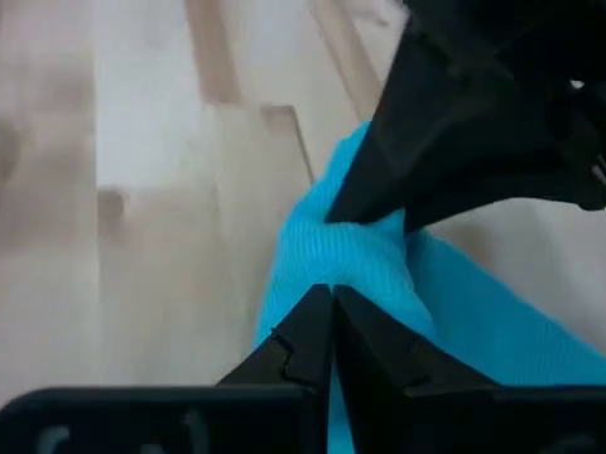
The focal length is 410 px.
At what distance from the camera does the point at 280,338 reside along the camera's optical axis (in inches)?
2.90

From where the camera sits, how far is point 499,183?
0.128 metres

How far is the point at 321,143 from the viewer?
198 millimetres

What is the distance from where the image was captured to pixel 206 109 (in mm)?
187

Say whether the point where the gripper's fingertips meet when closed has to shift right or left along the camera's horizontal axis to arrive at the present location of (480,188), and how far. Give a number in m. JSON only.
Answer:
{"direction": "right", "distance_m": 0.048}

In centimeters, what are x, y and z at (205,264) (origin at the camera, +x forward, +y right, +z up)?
(15.0, -3.6, -1.4)

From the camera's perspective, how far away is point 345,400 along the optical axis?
3.50 inches

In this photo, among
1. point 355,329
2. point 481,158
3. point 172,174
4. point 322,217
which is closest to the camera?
point 355,329

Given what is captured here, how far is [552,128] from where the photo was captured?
113mm

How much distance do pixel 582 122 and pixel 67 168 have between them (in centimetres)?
17.2

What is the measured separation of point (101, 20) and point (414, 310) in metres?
0.194

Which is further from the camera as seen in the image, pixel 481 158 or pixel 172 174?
pixel 172 174

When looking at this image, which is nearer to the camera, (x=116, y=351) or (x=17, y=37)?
(x=116, y=351)

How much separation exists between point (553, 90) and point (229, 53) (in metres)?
0.156

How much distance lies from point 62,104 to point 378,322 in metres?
0.157

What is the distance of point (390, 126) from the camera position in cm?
12.3

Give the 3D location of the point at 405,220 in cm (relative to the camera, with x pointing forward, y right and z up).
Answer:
(13.8, 3.4, 0.2)

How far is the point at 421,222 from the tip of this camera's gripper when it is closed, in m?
0.049

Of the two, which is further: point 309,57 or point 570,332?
point 309,57

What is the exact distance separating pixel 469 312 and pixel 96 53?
19.9cm

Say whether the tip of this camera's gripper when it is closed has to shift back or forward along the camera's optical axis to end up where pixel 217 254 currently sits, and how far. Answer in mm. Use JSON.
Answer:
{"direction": "forward", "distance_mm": 44}

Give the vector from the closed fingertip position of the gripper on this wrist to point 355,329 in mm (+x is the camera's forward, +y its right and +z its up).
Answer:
(-30, 2, 0)

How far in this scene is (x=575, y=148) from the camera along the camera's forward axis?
0.120 m

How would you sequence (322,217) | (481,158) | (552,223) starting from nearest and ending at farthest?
(481,158), (322,217), (552,223)

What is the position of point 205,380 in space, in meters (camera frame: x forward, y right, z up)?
(0.131, -0.032, -0.050)

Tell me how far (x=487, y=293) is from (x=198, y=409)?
0.550 ft

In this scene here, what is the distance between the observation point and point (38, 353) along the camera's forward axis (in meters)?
0.120
